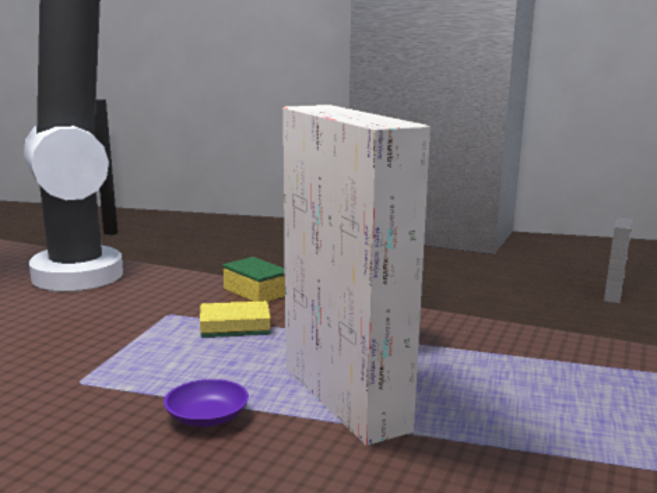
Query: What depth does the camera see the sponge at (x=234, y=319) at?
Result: 88.5 cm
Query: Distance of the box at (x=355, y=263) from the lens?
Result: 63.1 cm
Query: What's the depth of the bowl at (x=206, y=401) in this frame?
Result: 72.6 cm
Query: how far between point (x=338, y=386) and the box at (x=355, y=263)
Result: 13.4 cm
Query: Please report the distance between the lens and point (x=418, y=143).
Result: 59.7 cm
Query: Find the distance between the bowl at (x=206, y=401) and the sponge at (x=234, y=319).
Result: 17.2 cm
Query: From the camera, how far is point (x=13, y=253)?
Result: 121.4 cm
